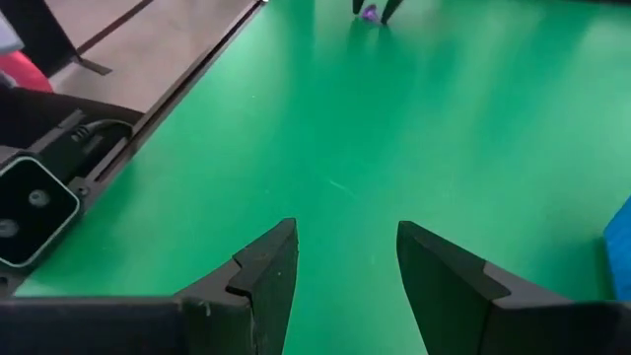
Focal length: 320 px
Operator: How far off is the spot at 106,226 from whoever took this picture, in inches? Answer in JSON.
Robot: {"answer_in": 7.4}
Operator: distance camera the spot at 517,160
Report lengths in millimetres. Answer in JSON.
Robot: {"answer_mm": 220}
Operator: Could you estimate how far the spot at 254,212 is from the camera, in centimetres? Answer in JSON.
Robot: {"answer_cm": 19.3}
